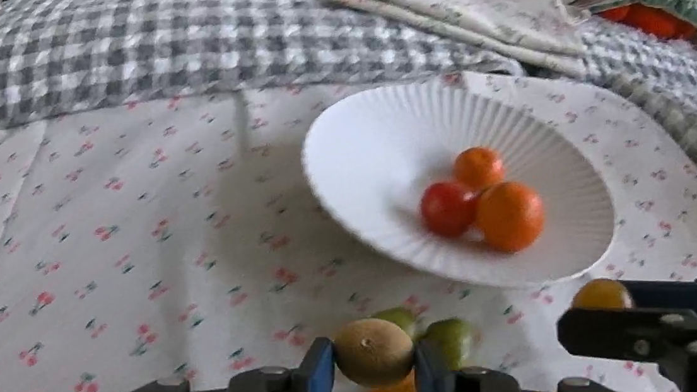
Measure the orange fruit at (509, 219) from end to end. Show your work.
Actual size: about 4.2 cm
Opposite edges: (505, 252), (514, 182)
Apparent size = sqrt((514 - 505)^2 + (252 - 182)^2) = 71 px
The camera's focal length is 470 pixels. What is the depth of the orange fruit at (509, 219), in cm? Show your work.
Distance = focal length * actual size / apparent size = 470 * 4.2 / 71 = 27.8 cm
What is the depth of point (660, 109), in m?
0.437
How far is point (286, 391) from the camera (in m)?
0.104
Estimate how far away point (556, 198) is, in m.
0.323
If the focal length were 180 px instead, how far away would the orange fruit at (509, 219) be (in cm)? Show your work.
Distance = focal length * actual size / apparent size = 180 * 4.2 / 71 = 10.6 cm
